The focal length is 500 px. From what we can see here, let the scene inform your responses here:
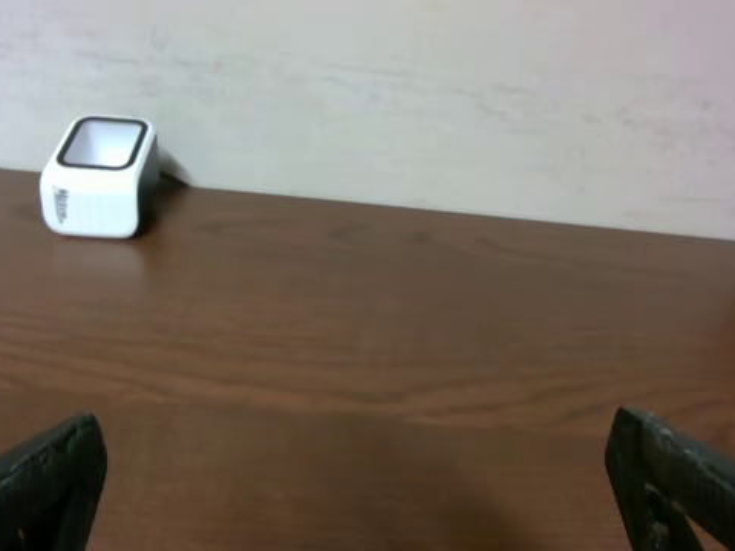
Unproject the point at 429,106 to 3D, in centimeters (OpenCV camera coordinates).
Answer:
(7.0, -19.2, 56.5)

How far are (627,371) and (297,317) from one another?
10.39 inches

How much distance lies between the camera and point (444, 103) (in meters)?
0.565

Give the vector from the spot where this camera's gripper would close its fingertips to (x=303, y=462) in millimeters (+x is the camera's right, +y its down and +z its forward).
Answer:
(-33, 74, 191)

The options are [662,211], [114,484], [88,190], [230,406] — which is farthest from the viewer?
[662,211]

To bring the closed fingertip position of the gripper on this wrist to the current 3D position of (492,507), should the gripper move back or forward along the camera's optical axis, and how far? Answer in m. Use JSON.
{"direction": "forward", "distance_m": 0.182}

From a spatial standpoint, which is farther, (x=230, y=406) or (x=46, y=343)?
(x=46, y=343)

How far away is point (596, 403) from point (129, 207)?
1.397 ft

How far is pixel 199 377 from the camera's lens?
332 millimetres

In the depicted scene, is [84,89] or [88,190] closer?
[88,190]

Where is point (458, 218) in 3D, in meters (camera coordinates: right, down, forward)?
(0.111, -0.071, 0.617)

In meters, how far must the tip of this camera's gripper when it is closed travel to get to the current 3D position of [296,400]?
0.240

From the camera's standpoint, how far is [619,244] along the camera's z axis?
1.991 feet

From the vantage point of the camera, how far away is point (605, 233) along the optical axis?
629mm

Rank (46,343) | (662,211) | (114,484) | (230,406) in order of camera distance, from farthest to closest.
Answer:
1. (662,211)
2. (46,343)
3. (230,406)
4. (114,484)

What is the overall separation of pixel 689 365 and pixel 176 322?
414 millimetres

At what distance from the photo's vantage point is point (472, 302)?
1.491 feet

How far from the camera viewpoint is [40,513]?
7.7 centimetres

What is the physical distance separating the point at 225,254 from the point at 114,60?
26.1cm

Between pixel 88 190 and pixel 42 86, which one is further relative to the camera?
pixel 42 86

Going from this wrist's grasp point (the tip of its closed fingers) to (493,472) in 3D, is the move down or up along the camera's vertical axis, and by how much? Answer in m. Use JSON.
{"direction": "down", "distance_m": 0.082}

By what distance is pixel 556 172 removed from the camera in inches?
24.07

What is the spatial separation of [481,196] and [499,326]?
9.64 inches

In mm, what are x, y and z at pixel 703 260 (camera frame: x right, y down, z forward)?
(396, -17, 598)

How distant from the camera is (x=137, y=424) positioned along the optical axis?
0.958ft

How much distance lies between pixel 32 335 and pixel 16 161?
0.345 meters

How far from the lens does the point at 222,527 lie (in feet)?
0.808
